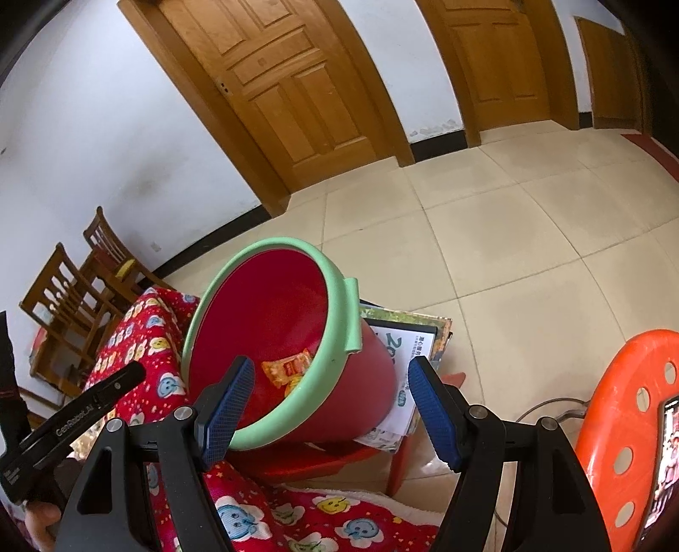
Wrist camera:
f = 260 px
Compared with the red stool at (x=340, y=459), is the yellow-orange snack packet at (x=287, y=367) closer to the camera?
no
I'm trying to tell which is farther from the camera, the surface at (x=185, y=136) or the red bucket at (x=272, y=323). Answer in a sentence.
Comparing the surface at (x=185, y=136) with the red bucket at (x=272, y=323), the object at greater depth is the surface at (x=185, y=136).
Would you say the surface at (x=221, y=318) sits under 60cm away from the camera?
yes
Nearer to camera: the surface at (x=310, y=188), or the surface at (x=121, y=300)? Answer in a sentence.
Of the surface at (x=121, y=300) and the surface at (x=310, y=188), the one nearer the lens is the surface at (x=121, y=300).
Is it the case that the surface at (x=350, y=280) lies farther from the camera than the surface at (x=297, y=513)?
yes
